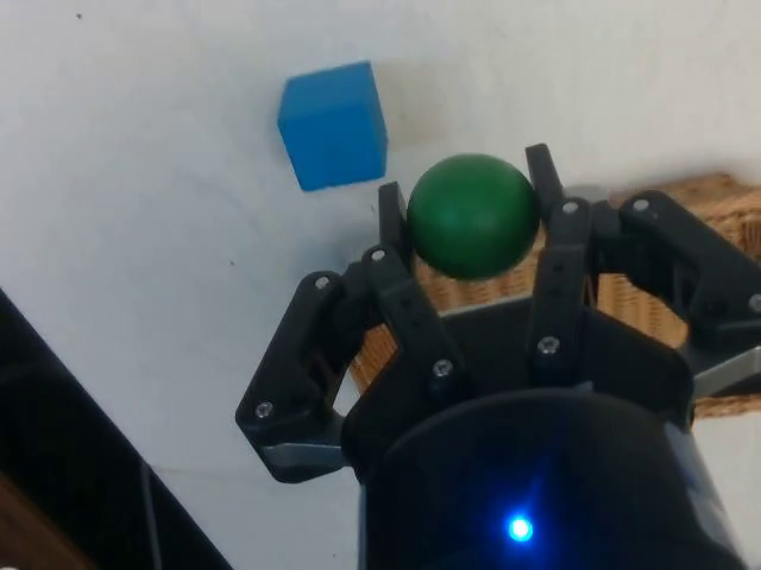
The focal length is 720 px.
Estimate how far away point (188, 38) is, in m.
0.408
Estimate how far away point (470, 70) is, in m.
0.413
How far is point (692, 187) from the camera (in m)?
0.441
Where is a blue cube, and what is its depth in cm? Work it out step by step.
Pixel: (333, 124)
Endpoints: (319, 72), (344, 184)
Size in pixels = √((344 - 319)² + (184 - 72)²) = 115 px
Real size ≈ 6.6 cm
Distance from the camera = focal length × real size / size in pixels = 720 × 6.6 / 115 = 41.3 cm
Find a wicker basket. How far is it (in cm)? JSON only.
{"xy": [703, 201], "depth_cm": 41.0}
